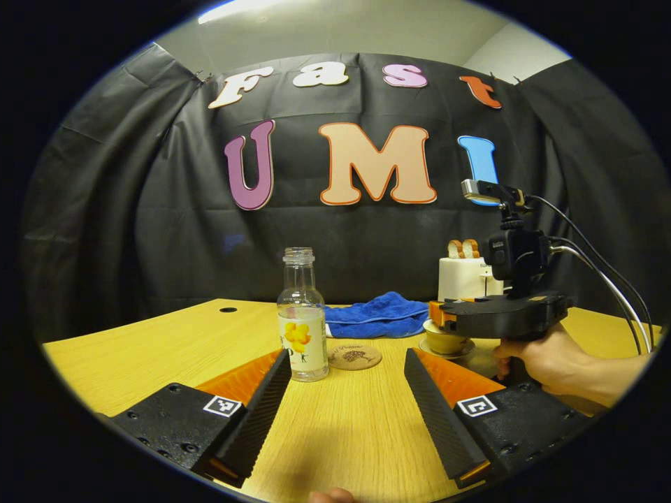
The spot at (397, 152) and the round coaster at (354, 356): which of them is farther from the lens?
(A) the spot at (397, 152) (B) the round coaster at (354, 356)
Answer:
(A)
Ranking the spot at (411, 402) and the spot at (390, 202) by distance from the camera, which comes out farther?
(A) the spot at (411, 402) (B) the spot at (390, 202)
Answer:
(B)
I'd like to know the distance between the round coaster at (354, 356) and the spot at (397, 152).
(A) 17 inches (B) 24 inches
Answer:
(B)
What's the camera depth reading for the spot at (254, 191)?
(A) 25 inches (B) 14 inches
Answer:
(A)
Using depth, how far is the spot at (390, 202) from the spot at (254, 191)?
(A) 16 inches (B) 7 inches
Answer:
(A)
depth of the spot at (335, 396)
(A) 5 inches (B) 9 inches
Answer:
(B)
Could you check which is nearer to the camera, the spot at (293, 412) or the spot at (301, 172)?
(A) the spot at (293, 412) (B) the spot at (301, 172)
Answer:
(A)
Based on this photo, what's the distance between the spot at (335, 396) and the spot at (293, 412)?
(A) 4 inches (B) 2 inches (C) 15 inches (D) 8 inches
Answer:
(B)
